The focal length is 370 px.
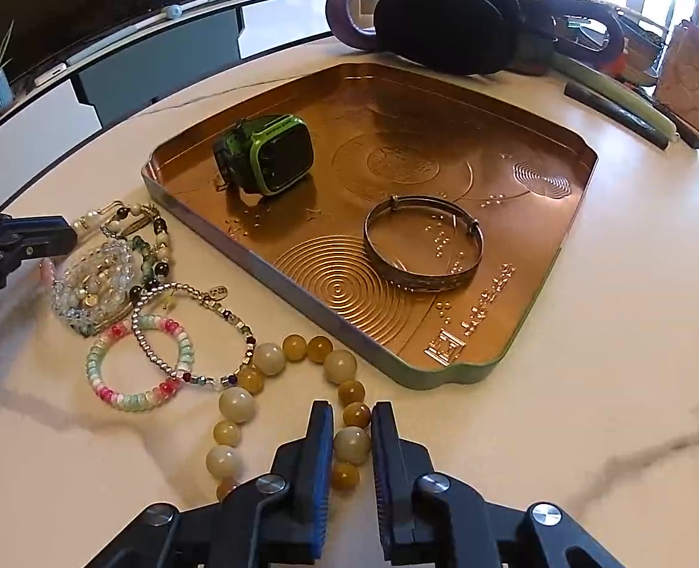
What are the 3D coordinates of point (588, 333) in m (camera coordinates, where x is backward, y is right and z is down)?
(-0.153, 0.118, 0.022)

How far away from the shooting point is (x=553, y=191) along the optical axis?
0.22 m

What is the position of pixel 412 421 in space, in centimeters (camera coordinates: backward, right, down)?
(-13.1, 2.4, 5.2)

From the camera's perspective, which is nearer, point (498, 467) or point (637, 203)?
point (498, 467)

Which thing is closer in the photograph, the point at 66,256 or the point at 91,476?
the point at 91,476

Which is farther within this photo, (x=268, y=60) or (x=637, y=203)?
(x=268, y=60)

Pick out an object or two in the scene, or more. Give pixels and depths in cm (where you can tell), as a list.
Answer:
- pink-green bead ring (139, 362)
- purple band (338, 17)
- metal bangle (423, 252)
- yellow stone bead bracelet (288, 389)
- silver chain bracelet (195, 329)
- green-and-black watch (267, 153): 19.0 cm

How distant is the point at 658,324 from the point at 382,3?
37.3 cm

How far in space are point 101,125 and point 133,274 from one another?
111.0cm

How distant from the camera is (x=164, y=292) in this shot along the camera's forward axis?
0.556 feet

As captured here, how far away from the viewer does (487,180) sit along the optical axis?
0.735 ft

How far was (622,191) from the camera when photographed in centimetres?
23.3

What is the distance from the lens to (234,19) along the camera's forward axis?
1.01m

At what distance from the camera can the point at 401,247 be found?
18.5 cm

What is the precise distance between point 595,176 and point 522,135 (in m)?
0.07

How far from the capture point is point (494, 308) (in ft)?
0.53

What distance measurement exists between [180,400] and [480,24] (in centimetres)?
39.0

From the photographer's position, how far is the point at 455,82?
34.2 cm
